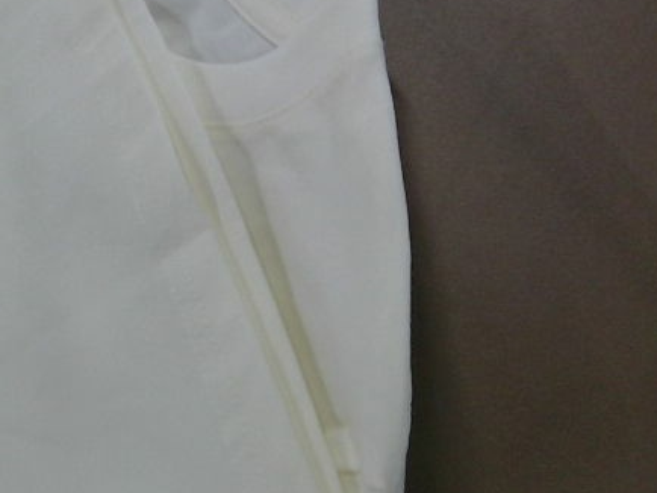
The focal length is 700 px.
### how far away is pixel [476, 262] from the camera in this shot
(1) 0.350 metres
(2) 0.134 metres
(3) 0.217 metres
3

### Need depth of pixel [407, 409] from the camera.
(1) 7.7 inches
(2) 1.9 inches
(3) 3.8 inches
1

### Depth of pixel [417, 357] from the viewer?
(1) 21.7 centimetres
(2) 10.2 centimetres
1

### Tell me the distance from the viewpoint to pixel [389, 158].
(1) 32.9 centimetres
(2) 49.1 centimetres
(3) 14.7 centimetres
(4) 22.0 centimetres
4

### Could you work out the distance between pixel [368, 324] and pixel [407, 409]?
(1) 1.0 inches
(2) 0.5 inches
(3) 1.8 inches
1

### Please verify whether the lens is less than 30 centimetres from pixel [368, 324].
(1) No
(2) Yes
2

